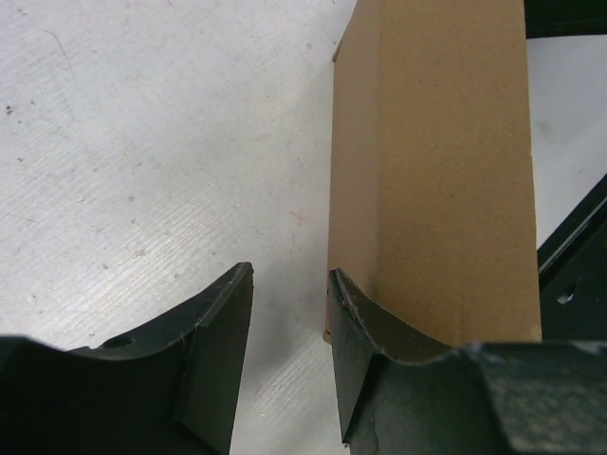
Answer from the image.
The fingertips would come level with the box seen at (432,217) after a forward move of 0.3 inches.
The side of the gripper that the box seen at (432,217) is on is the right.
